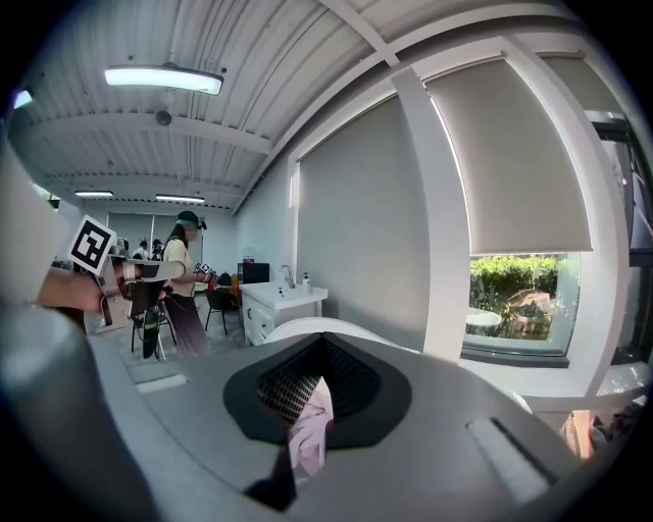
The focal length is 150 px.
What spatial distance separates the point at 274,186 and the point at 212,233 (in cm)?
306.6

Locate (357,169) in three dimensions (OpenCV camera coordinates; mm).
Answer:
(282, -784, 1272)

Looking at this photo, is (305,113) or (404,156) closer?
(404,156)

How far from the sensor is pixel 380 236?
1117mm

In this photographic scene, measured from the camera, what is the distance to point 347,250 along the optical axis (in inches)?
53.01

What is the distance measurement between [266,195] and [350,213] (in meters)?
1.910

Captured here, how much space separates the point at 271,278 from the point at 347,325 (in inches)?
61.27

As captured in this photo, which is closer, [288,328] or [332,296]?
[288,328]

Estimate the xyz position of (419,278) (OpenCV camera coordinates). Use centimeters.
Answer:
(59.7, 14.5, 89.1)

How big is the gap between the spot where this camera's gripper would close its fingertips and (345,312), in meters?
1.319

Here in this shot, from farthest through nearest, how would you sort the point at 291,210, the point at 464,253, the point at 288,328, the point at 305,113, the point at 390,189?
the point at 291,210, the point at 305,113, the point at 390,189, the point at 288,328, the point at 464,253

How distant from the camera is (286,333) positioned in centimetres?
85.4

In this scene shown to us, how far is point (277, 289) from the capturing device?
5.085 ft

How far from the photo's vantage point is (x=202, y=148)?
1.778m

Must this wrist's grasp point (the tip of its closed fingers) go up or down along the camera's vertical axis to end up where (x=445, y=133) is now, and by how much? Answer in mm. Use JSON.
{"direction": "up", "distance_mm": 775}

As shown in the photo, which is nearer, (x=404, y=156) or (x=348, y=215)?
(x=404, y=156)

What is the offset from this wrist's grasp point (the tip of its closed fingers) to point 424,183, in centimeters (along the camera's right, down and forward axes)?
(57.0, -47.2, 63.7)

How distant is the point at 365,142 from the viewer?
1200mm

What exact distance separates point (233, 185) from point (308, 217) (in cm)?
277.7

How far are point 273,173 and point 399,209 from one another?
223.7 centimetres

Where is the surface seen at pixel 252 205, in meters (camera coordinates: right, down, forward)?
(-1.672, -1.149, 3.193)

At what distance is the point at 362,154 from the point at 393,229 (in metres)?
0.777

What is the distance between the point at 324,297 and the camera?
1310mm

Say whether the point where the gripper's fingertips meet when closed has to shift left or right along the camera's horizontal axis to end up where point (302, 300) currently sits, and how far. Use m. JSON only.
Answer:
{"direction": "left", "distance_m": 0.177}

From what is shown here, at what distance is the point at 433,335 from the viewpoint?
0.678 meters

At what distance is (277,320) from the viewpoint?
101.9cm

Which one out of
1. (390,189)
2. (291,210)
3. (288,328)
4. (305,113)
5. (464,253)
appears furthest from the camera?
(291,210)
